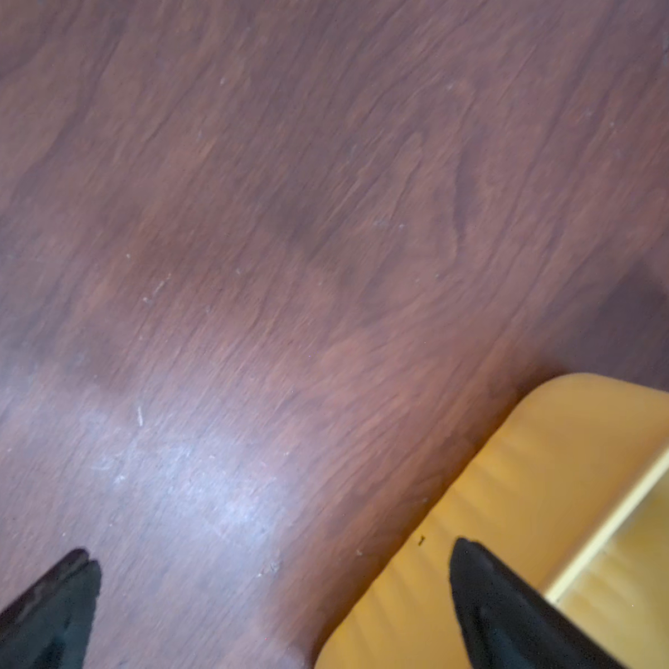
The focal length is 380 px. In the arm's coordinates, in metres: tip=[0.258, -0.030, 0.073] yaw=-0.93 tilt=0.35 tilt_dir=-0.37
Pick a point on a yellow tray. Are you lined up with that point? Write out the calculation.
Yellow tray: pixel (586, 465)
Where the gripper would land: (238, 431)
Gap right in the picture ≈ 0.137 m
Gap up in the picture ≈ -0.016 m
Picture right, in the arm's axes = (cos(yaw), sin(yaw)) = (cos(-0.93), sin(-0.93)) = (0.598, -0.802)
Picture up, in the arm's axes = (-sin(yaw), cos(yaw)) = (0.802, 0.598)
Move = gap right × picture right + gap up × picture up = 0.137 × (0.598, -0.802) + (-0.016) × (0.802, 0.598) = (0.069, -0.119) m
New position = tip + move = (0.258, -0.030) + (0.069, -0.119) = (0.327, -0.149) m
Distance to move = √(0.069² + (-0.119)²) = 0.138 m
Lined up (within 0.02 m)? 0.138 ≥ 0.02, so no
